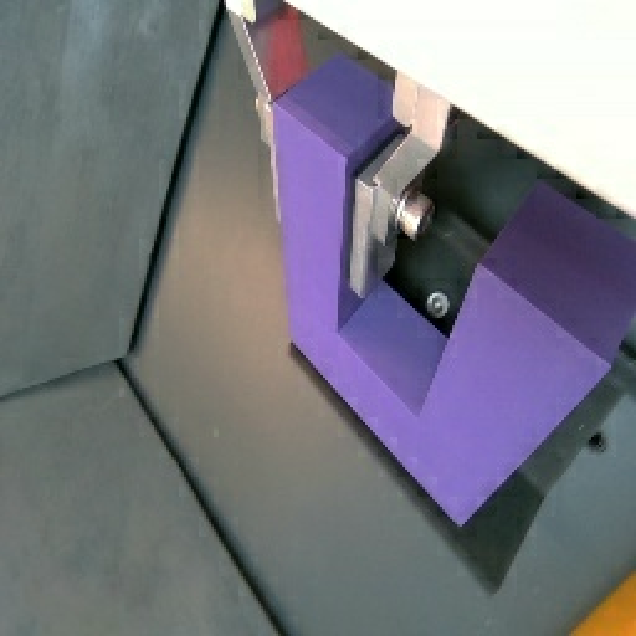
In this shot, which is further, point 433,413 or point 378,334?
point 378,334

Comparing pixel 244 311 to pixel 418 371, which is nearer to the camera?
pixel 418 371

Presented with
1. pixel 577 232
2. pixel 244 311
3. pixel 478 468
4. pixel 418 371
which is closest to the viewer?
pixel 577 232

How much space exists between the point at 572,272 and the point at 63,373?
365mm

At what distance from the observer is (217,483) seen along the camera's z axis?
29.3cm

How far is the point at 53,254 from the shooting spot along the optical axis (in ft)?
0.96

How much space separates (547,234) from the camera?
0.14 m

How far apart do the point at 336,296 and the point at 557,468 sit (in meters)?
0.12

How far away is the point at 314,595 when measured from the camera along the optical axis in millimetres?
251

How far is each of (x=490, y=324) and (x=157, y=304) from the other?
0.26 metres

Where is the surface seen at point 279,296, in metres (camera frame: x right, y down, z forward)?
(-0.020, -0.010, 0.245)

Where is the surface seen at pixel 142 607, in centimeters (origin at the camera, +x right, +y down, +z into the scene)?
(-11.9, 15.4, 27.1)

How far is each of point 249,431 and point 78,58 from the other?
0.21 meters

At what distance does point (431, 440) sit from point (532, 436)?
0.207ft

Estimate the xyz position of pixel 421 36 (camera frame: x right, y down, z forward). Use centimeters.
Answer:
(2.8, -5.4, 9.9)

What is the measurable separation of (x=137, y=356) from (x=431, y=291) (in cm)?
25.8

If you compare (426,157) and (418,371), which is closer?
(426,157)

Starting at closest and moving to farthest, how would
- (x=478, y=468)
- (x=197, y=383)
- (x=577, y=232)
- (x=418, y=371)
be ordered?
(x=577, y=232), (x=478, y=468), (x=418, y=371), (x=197, y=383)

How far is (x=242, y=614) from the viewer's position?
266 mm

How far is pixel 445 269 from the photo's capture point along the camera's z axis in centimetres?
18.1

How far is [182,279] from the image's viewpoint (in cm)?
29.5

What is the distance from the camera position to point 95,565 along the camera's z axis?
0.929ft

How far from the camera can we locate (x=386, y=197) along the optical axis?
158mm
